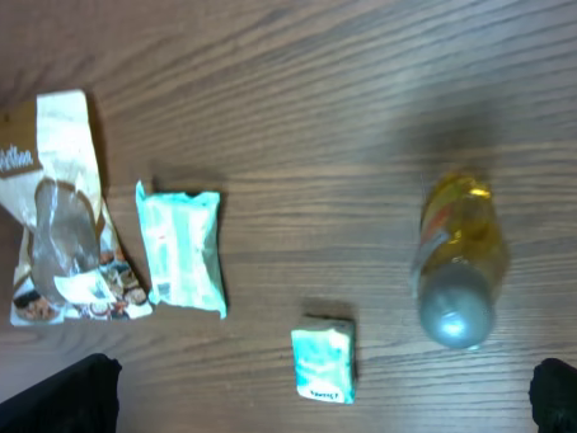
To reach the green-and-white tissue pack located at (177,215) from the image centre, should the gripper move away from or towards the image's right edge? away from
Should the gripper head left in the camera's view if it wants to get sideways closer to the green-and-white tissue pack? yes
